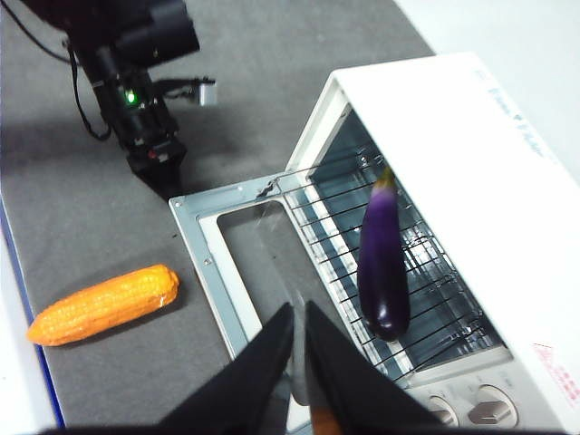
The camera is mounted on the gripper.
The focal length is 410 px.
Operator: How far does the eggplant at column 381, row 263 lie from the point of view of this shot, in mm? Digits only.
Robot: 418
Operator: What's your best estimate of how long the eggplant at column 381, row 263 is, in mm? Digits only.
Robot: 175
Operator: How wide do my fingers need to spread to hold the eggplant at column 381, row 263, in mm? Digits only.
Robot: 47
